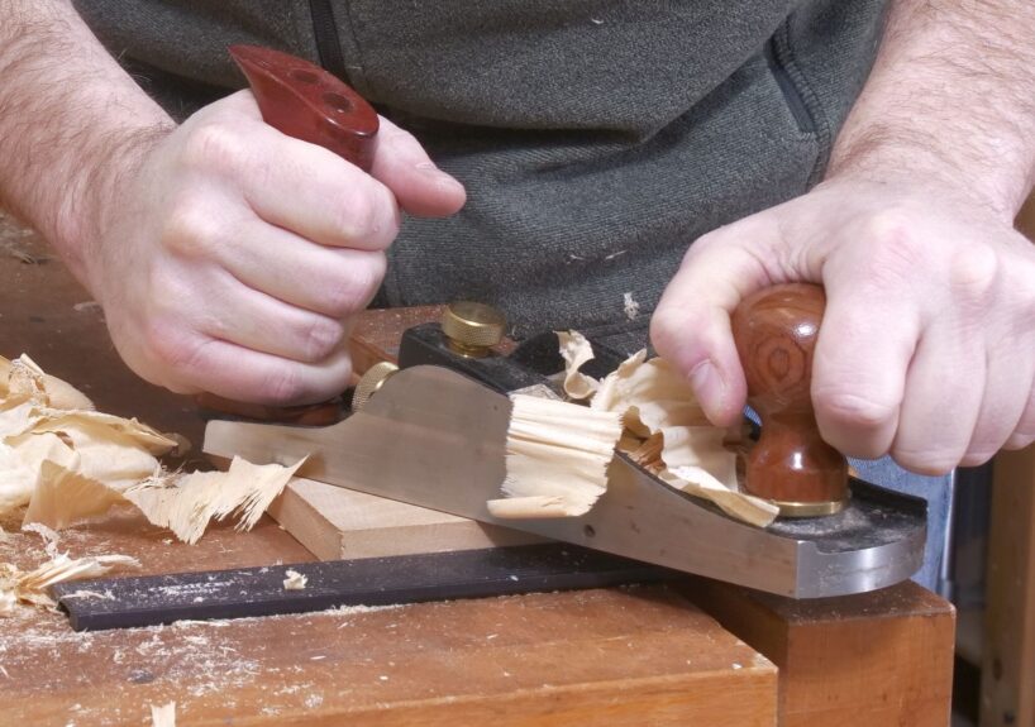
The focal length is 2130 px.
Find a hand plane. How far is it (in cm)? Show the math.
Pixel: (637, 507)
Opposite edges: (232, 52), (910, 573)
Size in pixels = √((910 - 232)² + (573 - 52)²) = 855 px
Real size ≈ 26.6 cm
Depth = focal length × real size / size in pixels = 2130 × 26.6 / 855 = 66.3 cm
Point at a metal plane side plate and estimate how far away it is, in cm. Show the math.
Pixel: (467, 472)
Opposite edges: (214, 421), (902, 578)
Size in pixels = √((902 - 214)² + (578 - 421)²) = 706 px
Real size ≈ 22.6 cm
Depth = focal length × real size / size in pixels = 2130 × 22.6 / 706 = 68.2 cm
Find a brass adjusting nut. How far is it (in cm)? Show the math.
Pixel: (472, 328)
Opposite edges: (439, 321), (502, 334)
Size in pixels = √((502 - 439)² + (334 - 321)²) = 64 px
Real size ≈ 2.2 cm
Depth = focal length × real size / size in pixels = 2130 × 2.2 / 64 = 73.2 cm
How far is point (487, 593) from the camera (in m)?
0.65
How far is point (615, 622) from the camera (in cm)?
62.8
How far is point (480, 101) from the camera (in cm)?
86.7
